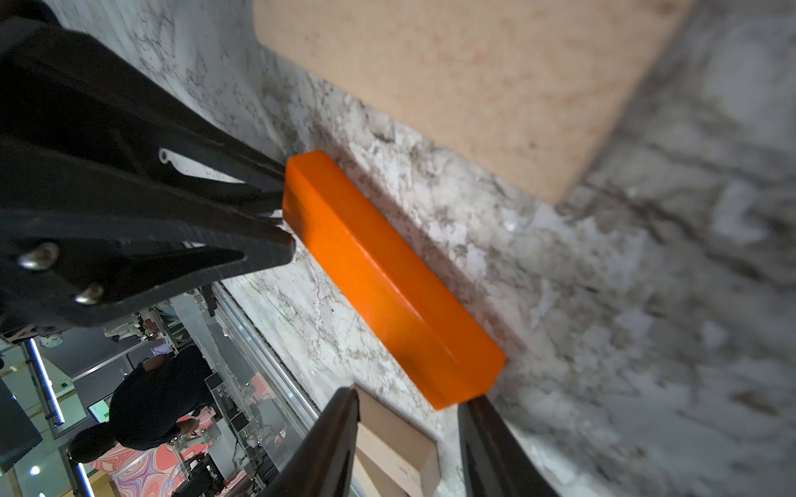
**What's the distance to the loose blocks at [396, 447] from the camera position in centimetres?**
13.0 cm

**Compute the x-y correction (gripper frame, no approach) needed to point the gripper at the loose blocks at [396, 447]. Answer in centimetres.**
left by 0.2 cm / down by 4.8 cm

